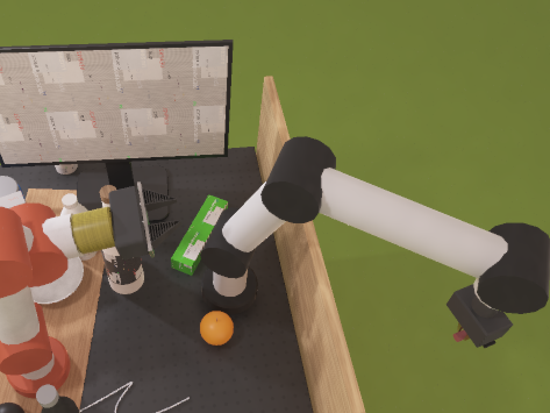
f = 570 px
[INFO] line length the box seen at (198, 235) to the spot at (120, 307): 0.8 feet
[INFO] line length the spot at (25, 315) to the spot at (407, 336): 4.5 feet
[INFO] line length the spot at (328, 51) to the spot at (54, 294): 6.8 feet
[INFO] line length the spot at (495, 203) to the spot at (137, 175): 5.1 feet
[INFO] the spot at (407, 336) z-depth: 6.4 feet
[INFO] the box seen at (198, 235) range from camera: 4.2 feet
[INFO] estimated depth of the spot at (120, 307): 3.9 feet
